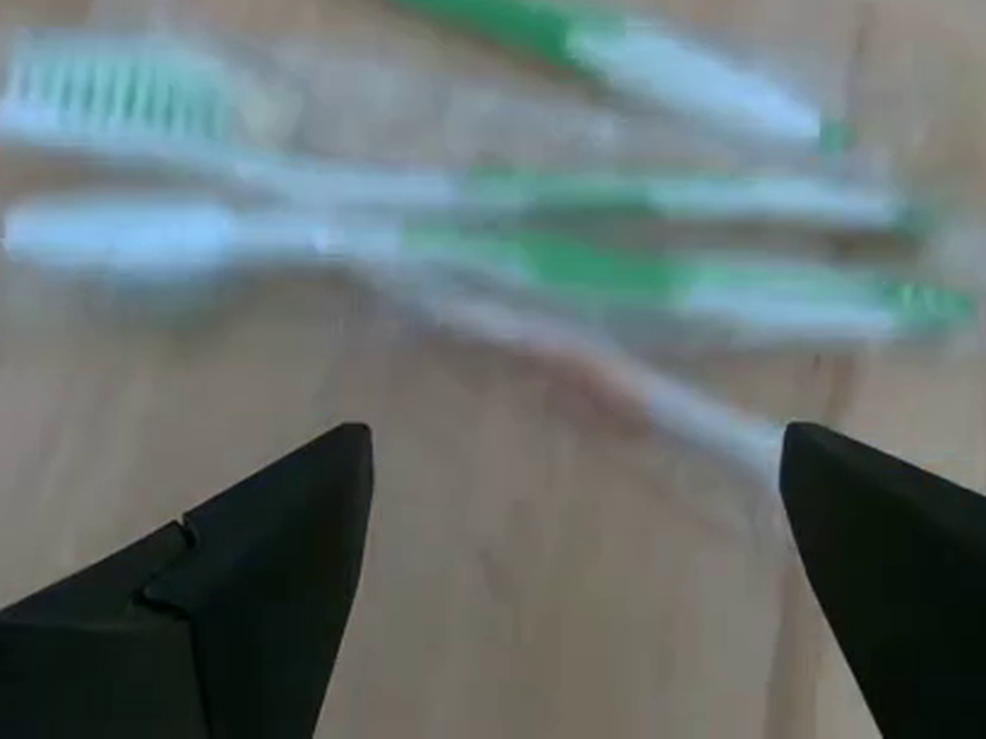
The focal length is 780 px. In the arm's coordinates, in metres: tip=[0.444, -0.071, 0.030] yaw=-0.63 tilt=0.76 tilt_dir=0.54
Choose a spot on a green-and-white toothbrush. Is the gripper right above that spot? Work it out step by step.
Green-and-white toothbrush: pixel (607, 44)
Going straight down, the gripper lands at: (505, 477)
Error right in the image ≈ 0.020 m
Error up in the image ≈ 0.089 m
Image right, in the arm's axes = (cos(yaw), sin(yaw)) = (cos(-0.63), sin(-0.63)) = (0.808, -0.589)
Image up, in the arm's axes = (-sin(yaw), cos(yaw)) = (0.589, 0.808)
Move = error right × image right + error up × image up = 0.020 × (0.808, -0.589) + 0.089 × (0.589, 0.808) = (0.069, 0.060) m
Goal = tip + move = (0.444, -0.071) + (0.069, 0.060) = (0.513, -0.011) m
Length of the move = √(0.069² + 0.060²) = 0.091 m
Lined up (within 0.02 m)? 0.091 ≥ 0.02, so no
